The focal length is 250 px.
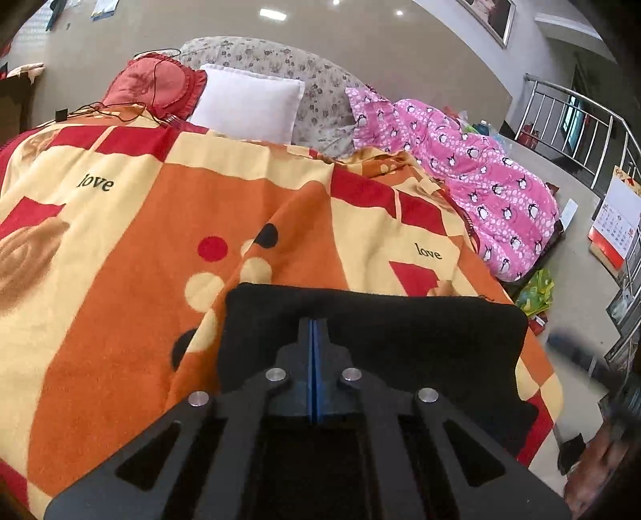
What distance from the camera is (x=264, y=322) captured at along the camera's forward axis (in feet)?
0.42

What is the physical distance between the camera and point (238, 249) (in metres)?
0.21

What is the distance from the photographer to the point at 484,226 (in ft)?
2.39

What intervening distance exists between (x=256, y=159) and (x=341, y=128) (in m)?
0.80

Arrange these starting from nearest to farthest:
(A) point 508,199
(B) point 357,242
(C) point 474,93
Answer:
(B) point 357,242 → (A) point 508,199 → (C) point 474,93

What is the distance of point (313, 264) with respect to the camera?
0.758 feet

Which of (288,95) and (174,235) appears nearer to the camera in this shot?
(174,235)

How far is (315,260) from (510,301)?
354 millimetres

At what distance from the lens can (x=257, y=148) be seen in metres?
0.31

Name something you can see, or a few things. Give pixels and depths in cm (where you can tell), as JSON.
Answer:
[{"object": "pants", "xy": [401, 332]}, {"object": "checked blanket", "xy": [120, 248], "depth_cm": 15.8}]

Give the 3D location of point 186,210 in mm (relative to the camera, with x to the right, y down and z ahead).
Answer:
(-118, -51, 217)

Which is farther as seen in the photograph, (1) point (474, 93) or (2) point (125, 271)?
(1) point (474, 93)

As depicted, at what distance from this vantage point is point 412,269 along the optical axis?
0.973 feet

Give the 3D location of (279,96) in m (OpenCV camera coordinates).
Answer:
(-0.097, -0.578, 0.719)

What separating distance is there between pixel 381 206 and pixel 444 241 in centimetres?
14.9

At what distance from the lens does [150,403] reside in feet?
0.30

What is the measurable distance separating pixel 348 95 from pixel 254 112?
40.9 cm

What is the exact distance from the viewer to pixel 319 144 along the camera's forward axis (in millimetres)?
901
